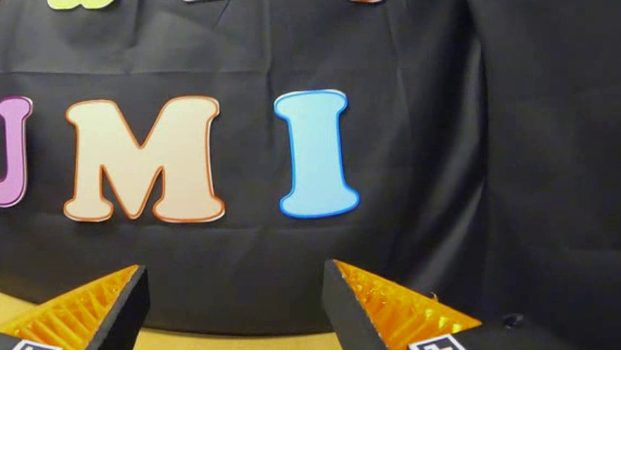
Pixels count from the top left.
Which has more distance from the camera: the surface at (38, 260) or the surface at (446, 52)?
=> Probably the surface at (446, 52).
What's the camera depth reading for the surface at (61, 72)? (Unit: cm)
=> 62.4 centimeters, roughly.
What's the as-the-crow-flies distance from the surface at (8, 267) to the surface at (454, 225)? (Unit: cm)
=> It comes to 112.0 centimeters.
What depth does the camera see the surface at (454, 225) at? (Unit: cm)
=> It's 84.5 centimeters away.
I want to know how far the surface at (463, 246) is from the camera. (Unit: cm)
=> Close to 85.0 centimeters.
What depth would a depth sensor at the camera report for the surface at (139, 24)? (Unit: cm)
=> 68.5 centimeters.
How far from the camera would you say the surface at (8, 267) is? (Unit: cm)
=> The camera is 59.0 centimeters from the surface at (8, 267).
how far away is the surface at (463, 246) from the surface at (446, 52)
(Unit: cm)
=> Around 56.5 centimeters, point to point.
